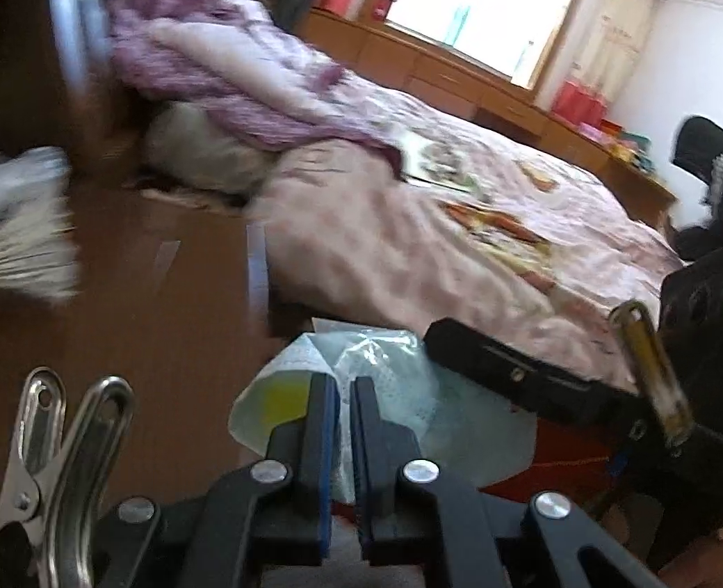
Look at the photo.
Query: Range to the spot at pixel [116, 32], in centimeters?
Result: The camera is 35 centimeters from the spot at pixel [116, 32].
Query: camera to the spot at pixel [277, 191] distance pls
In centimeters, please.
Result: It's about 44 centimeters away.
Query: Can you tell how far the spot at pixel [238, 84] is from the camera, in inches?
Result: Approximately 19 inches.
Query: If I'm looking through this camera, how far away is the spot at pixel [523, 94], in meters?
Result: Somewhere near 3.00 meters.
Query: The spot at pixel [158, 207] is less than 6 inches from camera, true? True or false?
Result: false
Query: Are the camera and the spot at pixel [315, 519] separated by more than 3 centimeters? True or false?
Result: true
